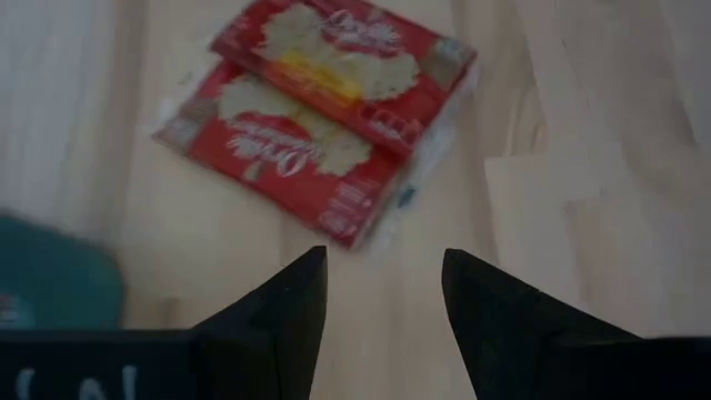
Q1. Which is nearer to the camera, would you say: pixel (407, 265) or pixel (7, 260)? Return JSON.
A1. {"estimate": "pixel (7, 260)"}

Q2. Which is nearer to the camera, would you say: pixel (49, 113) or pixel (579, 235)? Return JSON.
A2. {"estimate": "pixel (579, 235)"}

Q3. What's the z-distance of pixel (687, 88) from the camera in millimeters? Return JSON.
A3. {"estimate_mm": 257}

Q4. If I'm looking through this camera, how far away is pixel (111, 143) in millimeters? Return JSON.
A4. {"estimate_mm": 273}

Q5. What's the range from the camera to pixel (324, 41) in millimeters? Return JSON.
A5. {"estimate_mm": 260}

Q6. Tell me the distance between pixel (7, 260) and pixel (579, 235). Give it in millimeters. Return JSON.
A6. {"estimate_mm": 311}

